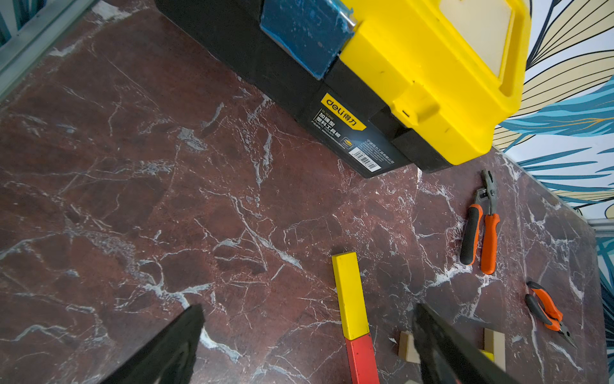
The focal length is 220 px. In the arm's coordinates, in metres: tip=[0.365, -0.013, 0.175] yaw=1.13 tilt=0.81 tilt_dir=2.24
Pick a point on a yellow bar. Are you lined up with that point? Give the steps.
Yellow bar: pixel (348, 296)
Spot straight below the gripper: (245, 275)
Gap right in the image ≈ 0.120 m
Gap up in the image ≈ -0.026 m
Image right, in the arm's axes = (cos(yaw), sin(yaw)) = (cos(1.13), sin(1.13)) = (0.427, 0.904)
Image up, in the arm's axes = (-sin(yaw), cos(yaw)) = (-0.904, 0.427)
Move = gap right × image right + gap up × image up = 0.120 × (0.427, 0.904) + (-0.026) × (-0.904, 0.427) = (0.075, 0.097) m
Target = tip + move = (0.365, -0.013) + (0.075, 0.097) = (0.440, 0.084) m
Distance to move = √(0.075² + 0.097²) = 0.123 m
Lined up (within 0.02 m)? 0.123 ≥ 0.02, so no
